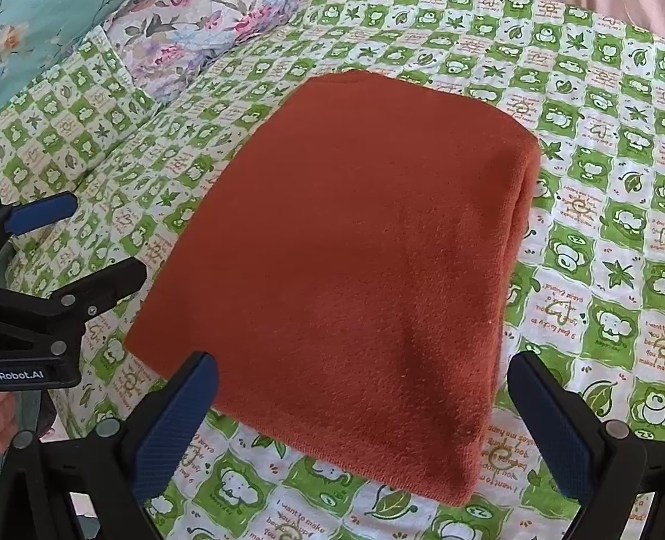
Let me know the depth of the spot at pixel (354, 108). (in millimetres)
Somewhere near 281 mm.
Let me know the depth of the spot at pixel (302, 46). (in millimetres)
Somewhere near 438 mm.
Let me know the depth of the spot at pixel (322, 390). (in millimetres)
Somewhere near 173 mm.
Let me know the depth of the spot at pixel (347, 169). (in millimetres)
Somewhere near 240 mm.
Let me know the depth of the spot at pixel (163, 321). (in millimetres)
Somewhere near 227 mm.
